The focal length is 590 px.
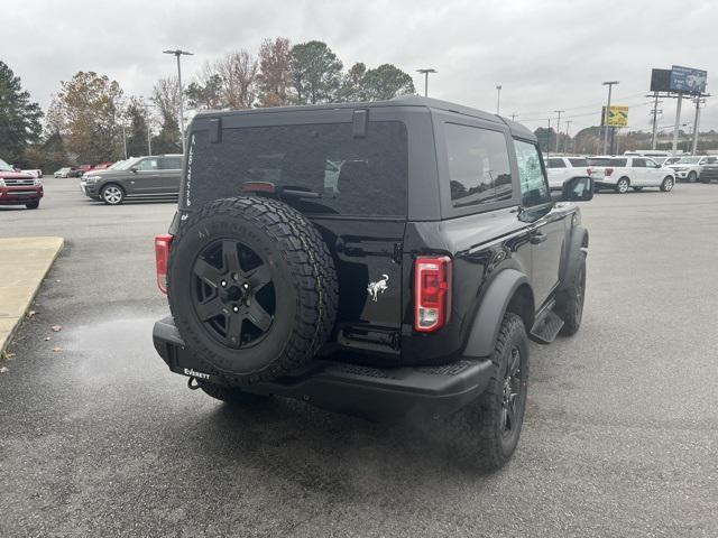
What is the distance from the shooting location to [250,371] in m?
2.66

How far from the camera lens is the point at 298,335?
251 centimetres

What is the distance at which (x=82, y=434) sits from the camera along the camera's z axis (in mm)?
3510

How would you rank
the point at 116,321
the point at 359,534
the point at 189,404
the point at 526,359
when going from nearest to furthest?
1. the point at 359,534
2. the point at 526,359
3. the point at 189,404
4. the point at 116,321

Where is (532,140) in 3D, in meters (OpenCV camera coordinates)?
(1.36, -1.01, 4.61)

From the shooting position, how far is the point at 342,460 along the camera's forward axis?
10.5ft

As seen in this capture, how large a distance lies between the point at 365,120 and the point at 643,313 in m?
4.79

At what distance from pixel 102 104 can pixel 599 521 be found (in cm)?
8480

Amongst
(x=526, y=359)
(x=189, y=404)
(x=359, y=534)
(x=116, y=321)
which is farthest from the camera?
(x=116, y=321)

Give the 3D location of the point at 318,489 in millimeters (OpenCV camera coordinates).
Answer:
(-203, 1095, 2914)

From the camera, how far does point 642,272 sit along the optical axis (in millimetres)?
8539

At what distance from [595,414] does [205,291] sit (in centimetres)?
260

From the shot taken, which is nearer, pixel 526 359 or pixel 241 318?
pixel 241 318

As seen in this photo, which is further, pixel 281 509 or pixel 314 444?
pixel 314 444

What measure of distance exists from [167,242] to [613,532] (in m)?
2.72

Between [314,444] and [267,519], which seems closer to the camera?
[267,519]

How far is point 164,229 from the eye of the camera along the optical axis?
13.0m

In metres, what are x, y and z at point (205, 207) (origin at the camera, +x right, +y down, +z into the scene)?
(-0.71, -0.28, 2.71)

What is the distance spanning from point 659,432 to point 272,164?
9.08 ft

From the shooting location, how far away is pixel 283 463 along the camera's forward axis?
3.17 metres

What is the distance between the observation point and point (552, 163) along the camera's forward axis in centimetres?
2516

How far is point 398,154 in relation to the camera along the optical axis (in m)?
2.74

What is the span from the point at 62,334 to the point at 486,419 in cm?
432
